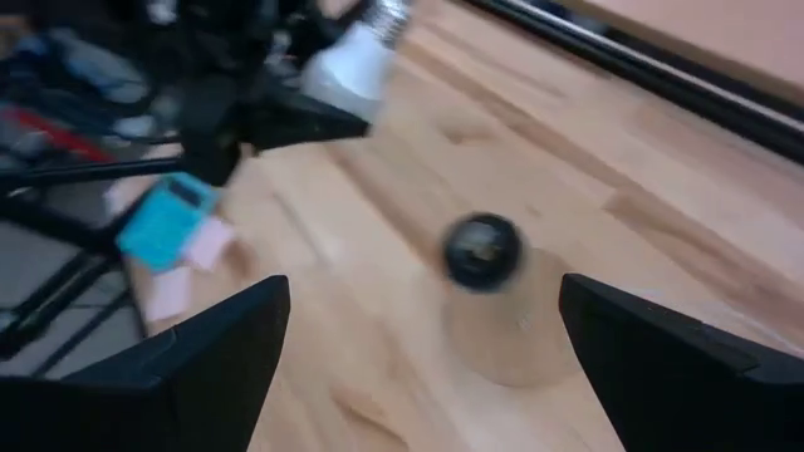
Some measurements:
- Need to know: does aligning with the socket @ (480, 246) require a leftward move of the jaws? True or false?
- False
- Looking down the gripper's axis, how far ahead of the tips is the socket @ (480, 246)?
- 14.3 centimeters
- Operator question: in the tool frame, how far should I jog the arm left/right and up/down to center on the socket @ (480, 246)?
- Right by 4.0 centimeters; down by 4.9 centimeters
